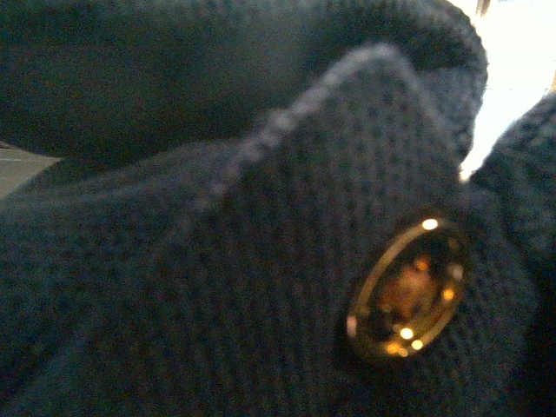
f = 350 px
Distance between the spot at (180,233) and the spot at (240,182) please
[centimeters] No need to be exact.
1
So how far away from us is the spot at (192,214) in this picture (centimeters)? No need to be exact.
5
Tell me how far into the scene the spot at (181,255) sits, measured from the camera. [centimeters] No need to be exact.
5
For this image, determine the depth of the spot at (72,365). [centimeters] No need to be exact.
5
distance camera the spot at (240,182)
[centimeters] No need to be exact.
5
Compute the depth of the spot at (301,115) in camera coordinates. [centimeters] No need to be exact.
5
